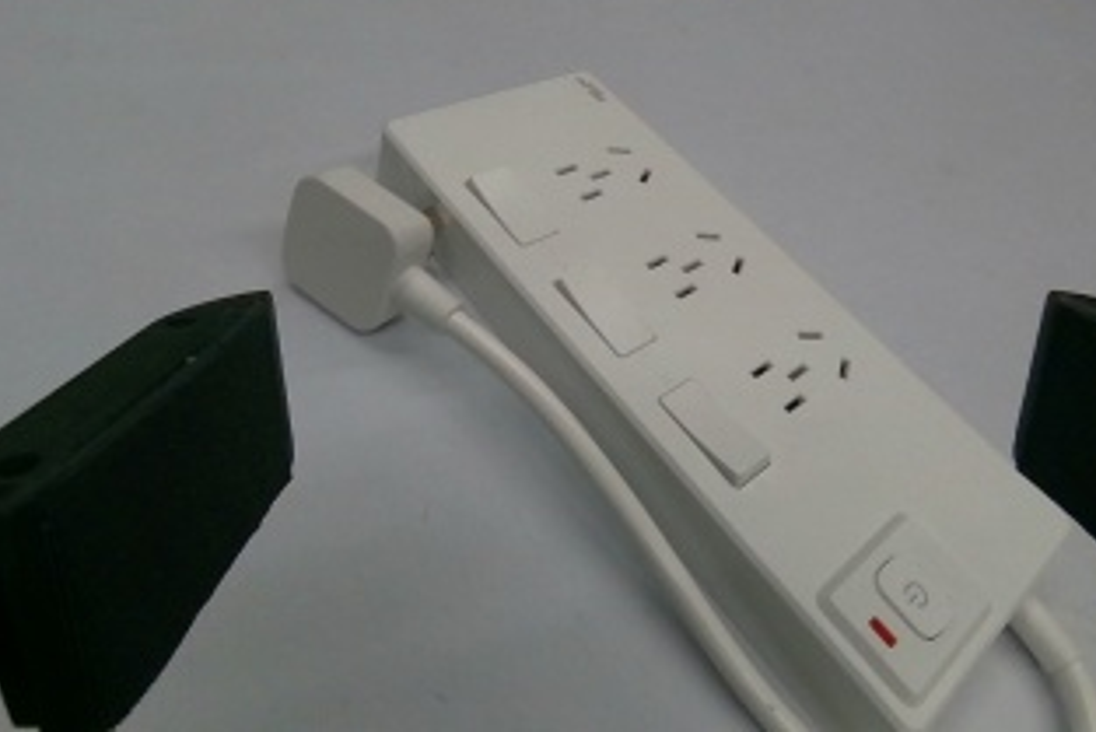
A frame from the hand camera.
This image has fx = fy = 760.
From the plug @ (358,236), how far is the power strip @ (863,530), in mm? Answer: 146 mm
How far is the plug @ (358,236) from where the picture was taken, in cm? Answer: 19.6 cm, roughly.
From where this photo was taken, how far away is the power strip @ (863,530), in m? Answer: I'd say 0.184 m.
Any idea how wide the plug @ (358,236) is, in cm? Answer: 3.7 cm, roughly.
